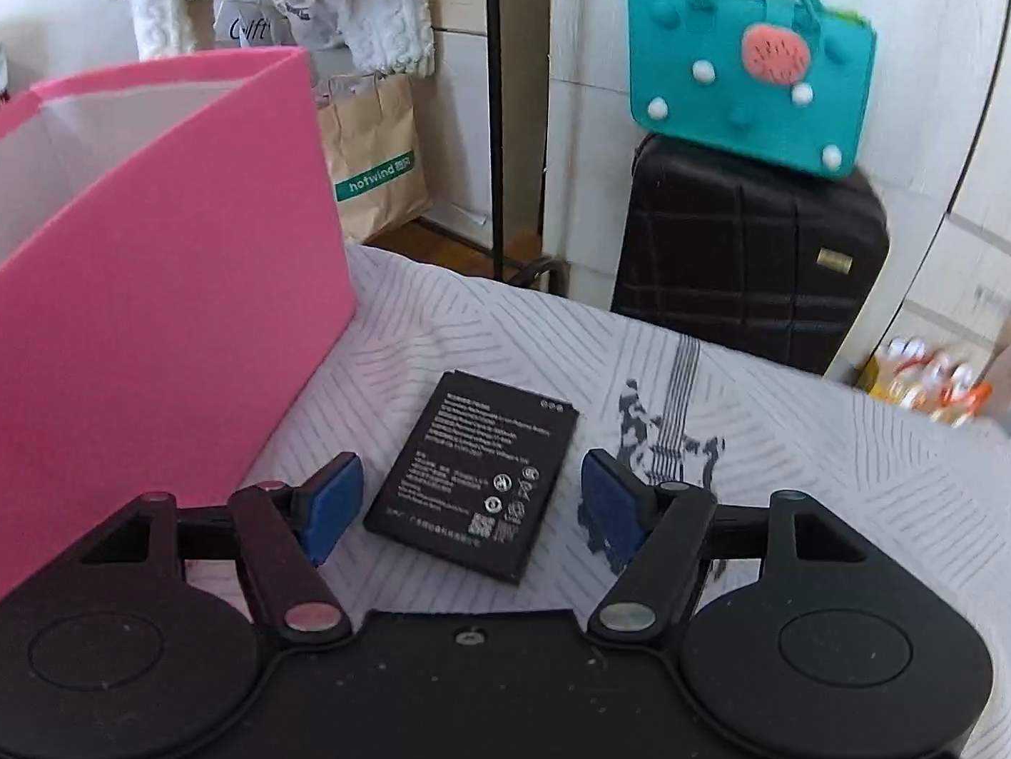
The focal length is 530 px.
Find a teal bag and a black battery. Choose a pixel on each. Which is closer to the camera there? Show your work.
Teal bag: at (746, 91), depth ≈ 51.4 cm
Black battery: at (475, 469), depth ≈ 16.1 cm
Comparison: 16.1 < 51.4
Closer to the camera: black battery
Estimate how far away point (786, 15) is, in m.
0.429
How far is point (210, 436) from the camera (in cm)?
14.3
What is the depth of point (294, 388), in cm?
17.9
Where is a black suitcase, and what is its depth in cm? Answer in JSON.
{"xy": [746, 262], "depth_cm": 61.1}
